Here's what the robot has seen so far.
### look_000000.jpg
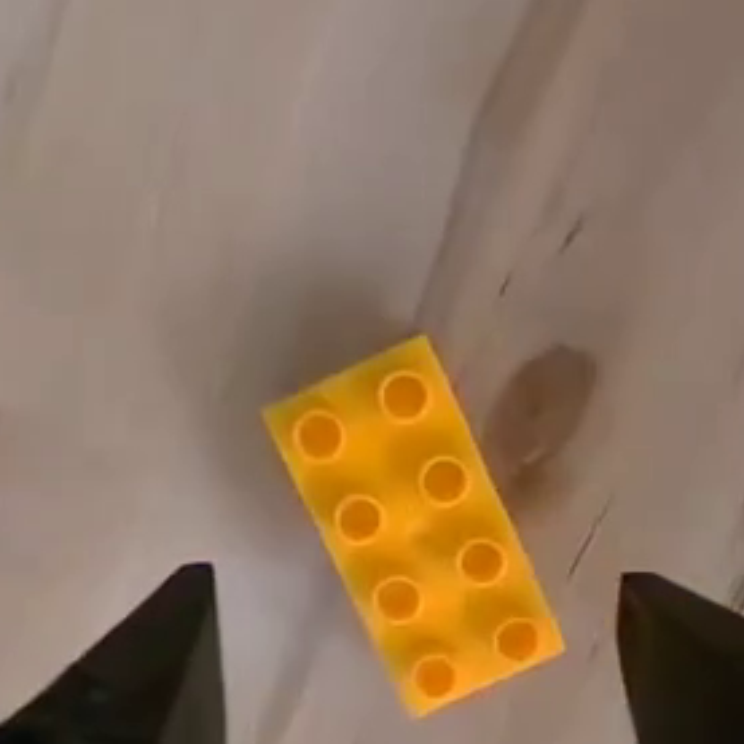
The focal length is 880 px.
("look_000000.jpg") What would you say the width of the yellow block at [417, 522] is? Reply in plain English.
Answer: I'd put it at 3.1 centimeters.
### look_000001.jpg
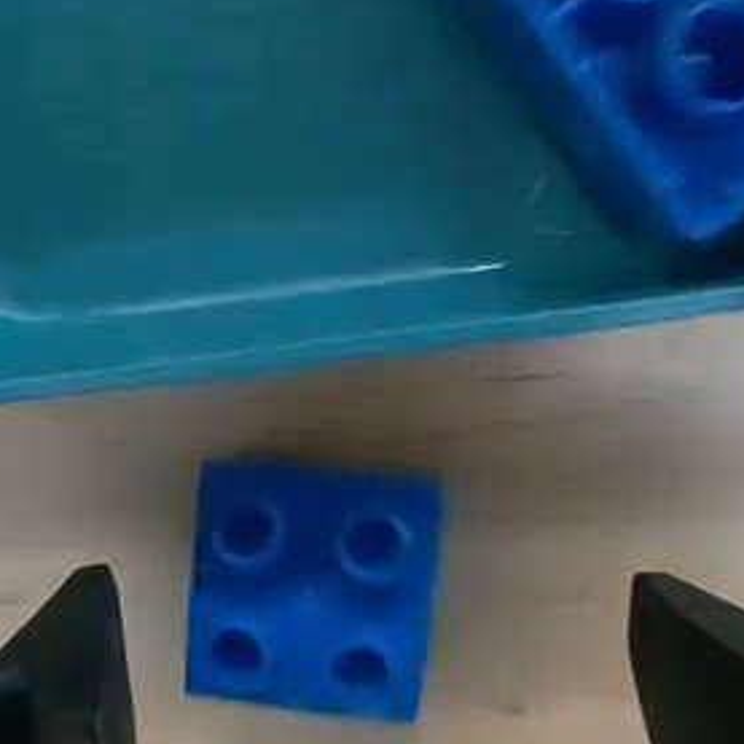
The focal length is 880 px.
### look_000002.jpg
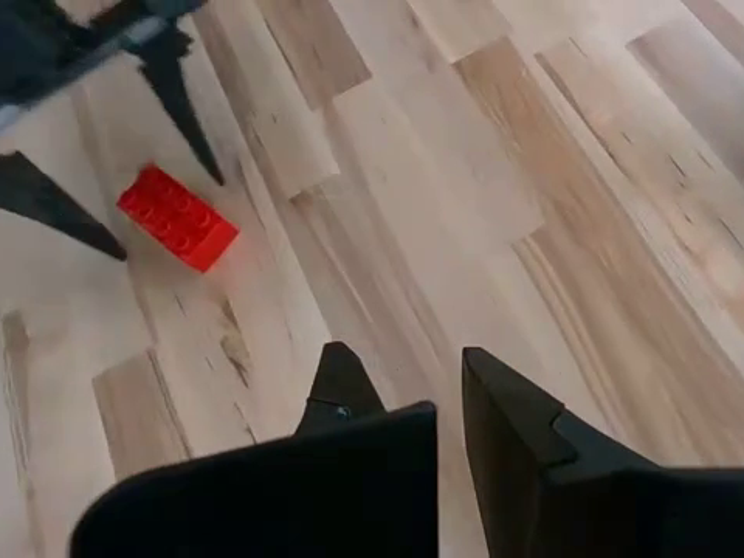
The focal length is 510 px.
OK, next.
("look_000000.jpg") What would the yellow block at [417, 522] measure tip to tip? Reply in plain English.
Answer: Approximately 6.3 centimeters.
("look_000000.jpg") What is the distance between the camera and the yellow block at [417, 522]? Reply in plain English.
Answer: Close to 15.5 centimeters.
